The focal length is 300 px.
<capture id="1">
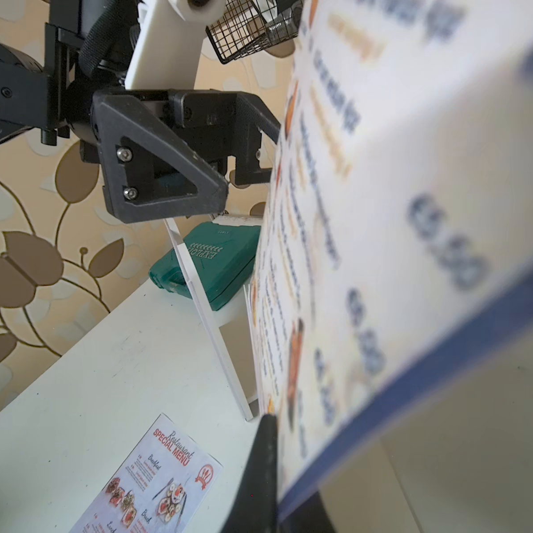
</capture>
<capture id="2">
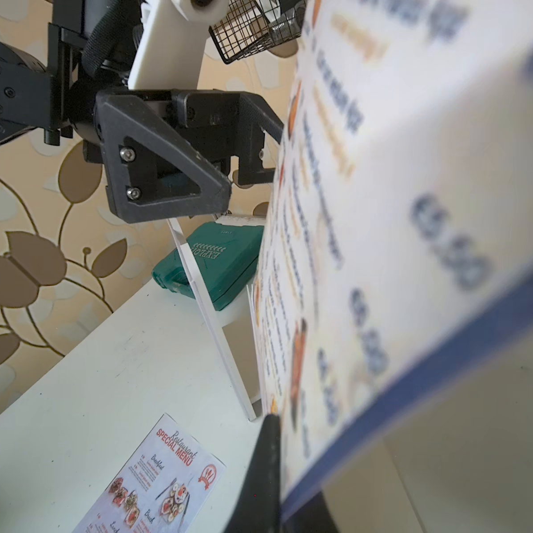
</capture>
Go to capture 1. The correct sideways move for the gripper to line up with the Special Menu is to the left.
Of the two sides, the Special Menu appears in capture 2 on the left.
